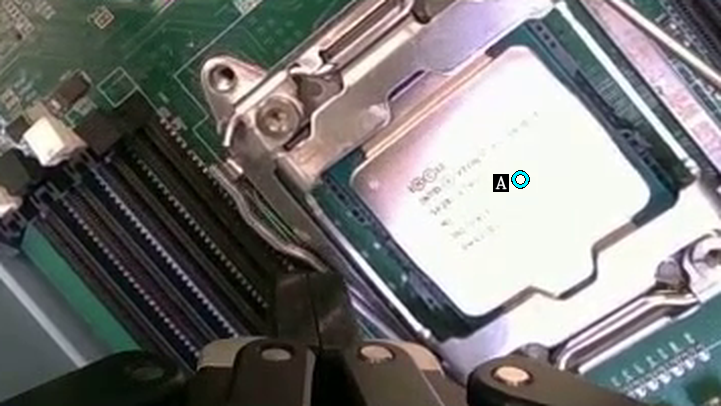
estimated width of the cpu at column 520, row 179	4.2 centimeters
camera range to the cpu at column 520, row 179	14.4 centimeters
